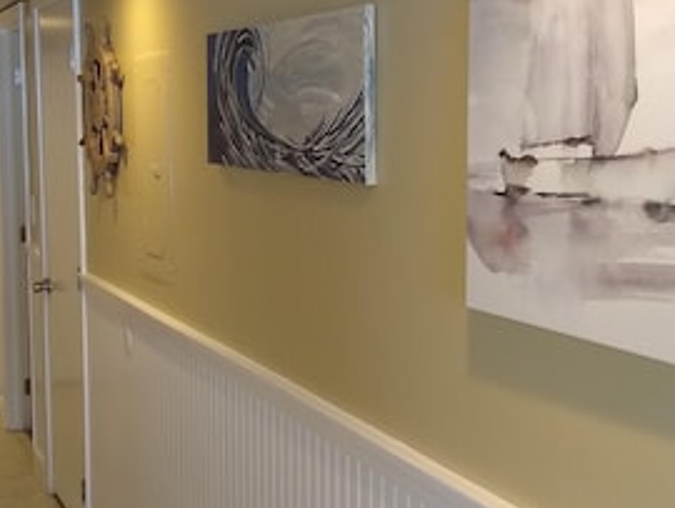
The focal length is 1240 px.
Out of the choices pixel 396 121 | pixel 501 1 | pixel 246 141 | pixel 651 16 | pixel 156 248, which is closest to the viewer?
pixel 651 16

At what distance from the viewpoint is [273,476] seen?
2.61m

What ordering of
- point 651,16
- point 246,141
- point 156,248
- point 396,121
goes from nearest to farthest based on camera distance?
1. point 651,16
2. point 396,121
3. point 246,141
4. point 156,248

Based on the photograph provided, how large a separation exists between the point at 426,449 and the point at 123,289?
6.72 feet

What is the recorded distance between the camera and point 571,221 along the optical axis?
156 cm

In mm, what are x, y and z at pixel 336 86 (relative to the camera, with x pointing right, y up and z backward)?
(-3, 301, -2230)

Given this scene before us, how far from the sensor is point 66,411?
4.74m

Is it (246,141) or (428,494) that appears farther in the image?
(246,141)

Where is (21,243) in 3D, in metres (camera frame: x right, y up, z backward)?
(-1.51, 0.05, -5.90)

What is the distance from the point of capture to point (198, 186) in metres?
3.10

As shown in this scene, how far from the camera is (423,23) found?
1974mm

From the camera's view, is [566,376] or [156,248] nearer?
[566,376]

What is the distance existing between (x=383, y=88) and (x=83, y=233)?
8.23ft

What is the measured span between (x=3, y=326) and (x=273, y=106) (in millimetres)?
3940

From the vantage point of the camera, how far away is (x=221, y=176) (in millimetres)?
2929

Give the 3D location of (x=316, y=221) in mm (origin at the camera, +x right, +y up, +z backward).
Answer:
(-42, 63, -2411)

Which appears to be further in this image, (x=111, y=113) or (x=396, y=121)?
(x=111, y=113)

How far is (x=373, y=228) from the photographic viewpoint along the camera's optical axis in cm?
217

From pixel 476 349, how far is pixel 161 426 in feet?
5.80

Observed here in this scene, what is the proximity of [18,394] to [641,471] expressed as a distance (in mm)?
4981

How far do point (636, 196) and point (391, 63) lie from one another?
74 centimetres

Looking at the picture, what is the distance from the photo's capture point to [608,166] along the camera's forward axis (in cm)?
149

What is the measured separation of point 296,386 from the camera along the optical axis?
99.0 inches
